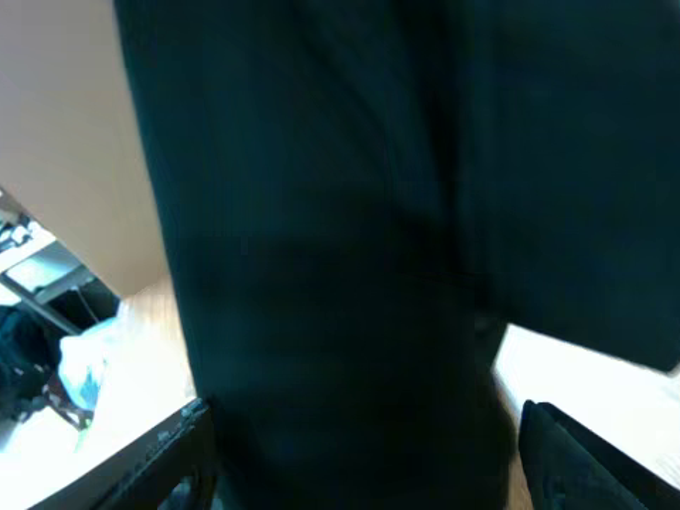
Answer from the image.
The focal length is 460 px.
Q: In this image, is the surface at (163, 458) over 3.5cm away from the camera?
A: yes
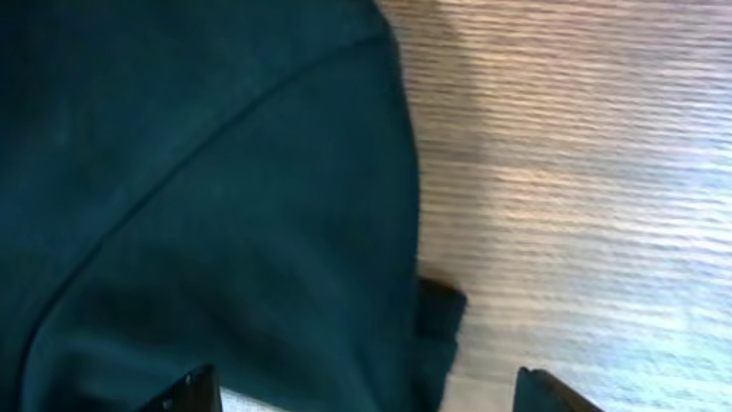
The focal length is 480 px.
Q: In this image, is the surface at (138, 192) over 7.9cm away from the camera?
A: yes
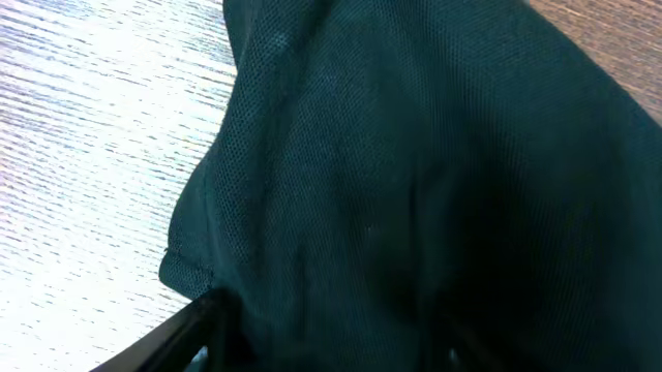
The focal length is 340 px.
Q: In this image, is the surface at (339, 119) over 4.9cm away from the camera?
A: yes
